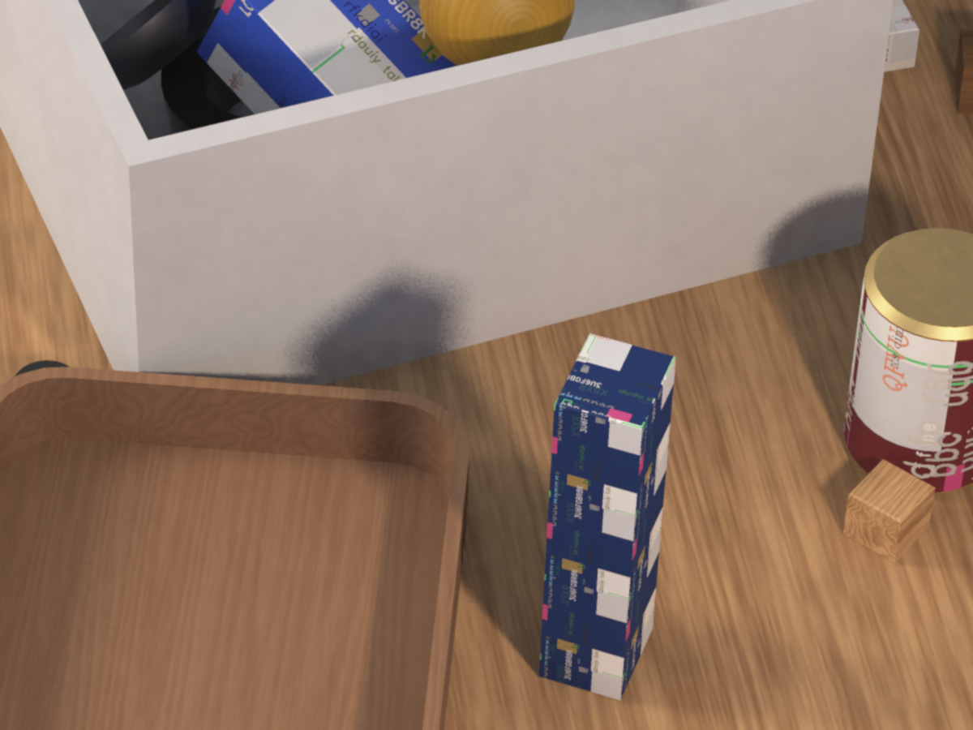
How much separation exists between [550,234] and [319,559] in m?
0.20

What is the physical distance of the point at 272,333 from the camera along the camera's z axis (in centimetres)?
186.1

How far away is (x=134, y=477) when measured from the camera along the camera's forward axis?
1.85 meters

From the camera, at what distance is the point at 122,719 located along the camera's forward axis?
1.74m

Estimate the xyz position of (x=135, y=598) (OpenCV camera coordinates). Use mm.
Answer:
(-160, 106, 1794)

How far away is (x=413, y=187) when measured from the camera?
1.83 meters

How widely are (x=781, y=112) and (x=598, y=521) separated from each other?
0.29 metres

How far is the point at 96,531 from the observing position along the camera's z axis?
1822 millimetres

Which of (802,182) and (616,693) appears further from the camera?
(802,182)

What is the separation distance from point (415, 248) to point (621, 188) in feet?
0.35

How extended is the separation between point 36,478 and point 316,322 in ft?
0.50

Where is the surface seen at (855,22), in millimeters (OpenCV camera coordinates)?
(175, -163, 1868)

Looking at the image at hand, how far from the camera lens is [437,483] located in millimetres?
1850

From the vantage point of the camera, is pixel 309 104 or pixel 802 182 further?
pixel 802 182

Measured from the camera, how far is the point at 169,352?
6.047ft

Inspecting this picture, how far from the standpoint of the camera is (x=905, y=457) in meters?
1.84
